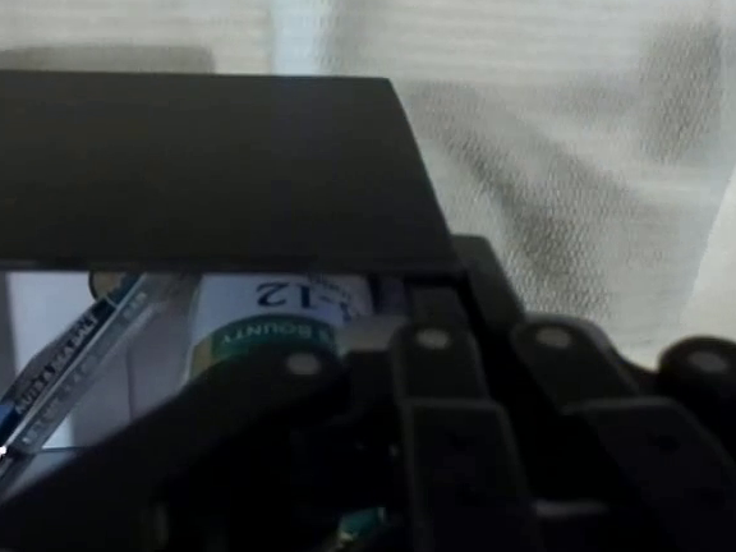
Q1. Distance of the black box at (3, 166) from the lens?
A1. Depth: 0.172 m.

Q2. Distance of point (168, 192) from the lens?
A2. Depth: 0.166 m.

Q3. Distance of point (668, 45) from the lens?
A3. Depth: 0.336 m.

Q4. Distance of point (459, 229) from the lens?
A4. Depth: 0.336 m.

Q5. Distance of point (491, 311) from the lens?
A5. Depth: 0.144 m.

